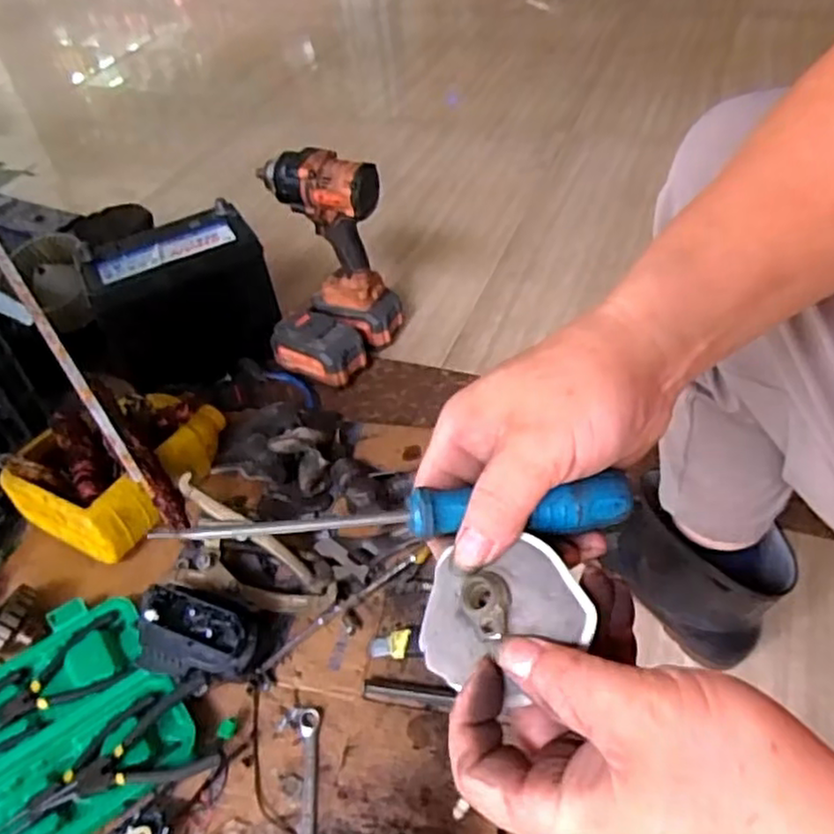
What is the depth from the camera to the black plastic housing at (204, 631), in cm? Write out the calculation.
Opposite edges: (138, 631), (257, 631)
Actual size across the line of sight ≈ 11.6 cm
Size in pixels = 257 - 138 = 119 px
Focal length ≈ 710 px
Distance = focal length × actual size / size in pixels = 710 × 11.6 / 119 = 69.2 cm
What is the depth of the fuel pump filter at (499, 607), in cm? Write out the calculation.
Opposite edges: (419, 649), (587, 594)
Actual size across the line of sight ≈ 6.8 cm
Size in pixels = √((587 - 419)² + (649 - 594)²) = 177 px
Distance = focal length × actual size / size in pixels = 710 × 6.8 / 177 = 27.3 cm
